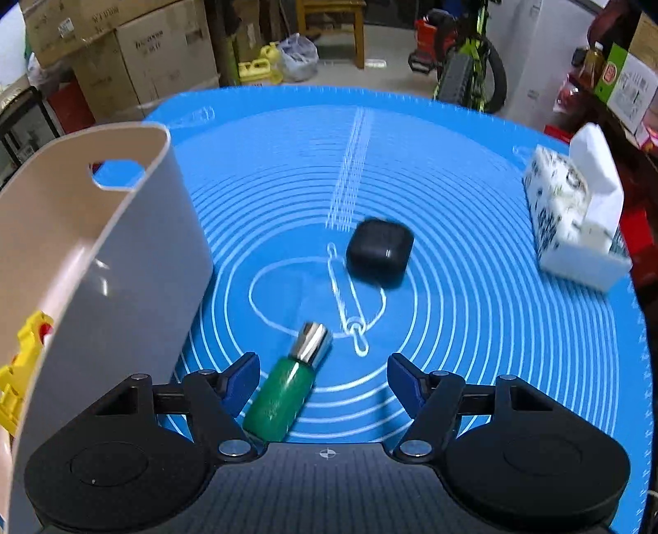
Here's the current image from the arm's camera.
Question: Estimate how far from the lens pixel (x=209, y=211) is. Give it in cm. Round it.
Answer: 26 cm from the camera.

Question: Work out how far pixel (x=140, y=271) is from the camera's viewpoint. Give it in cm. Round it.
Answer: Estimated at 13 cm.

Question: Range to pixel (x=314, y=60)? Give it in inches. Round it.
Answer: 50 in or so.

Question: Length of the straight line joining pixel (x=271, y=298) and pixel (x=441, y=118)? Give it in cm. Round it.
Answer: roughly 32 cm

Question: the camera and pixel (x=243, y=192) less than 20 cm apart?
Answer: No.

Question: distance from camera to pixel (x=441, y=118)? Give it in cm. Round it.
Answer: Depth: 34 cm.

